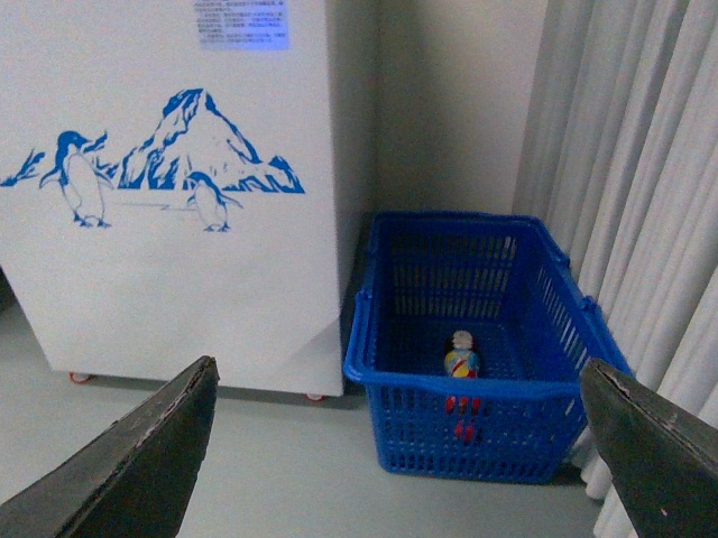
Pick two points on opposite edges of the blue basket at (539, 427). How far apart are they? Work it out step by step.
Physical size ≈ 34.2 cm
Opposite edges: (350, 336), (624, 358)
Size in the image = √((624 − 350)² + (358 − 336)²) = 275 px
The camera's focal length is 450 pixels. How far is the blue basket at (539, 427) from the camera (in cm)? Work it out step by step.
Distance = focal length × physical size / size in the image = 450 × 34.2 / 275 = 56.0 cm
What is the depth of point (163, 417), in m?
0.078
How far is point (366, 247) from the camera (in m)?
0.774
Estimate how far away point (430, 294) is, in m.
0.940
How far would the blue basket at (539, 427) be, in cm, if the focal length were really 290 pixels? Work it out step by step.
Distance = focal length × physical size / size in the image = 290 × 34.2 / 275 = 36.1 cm
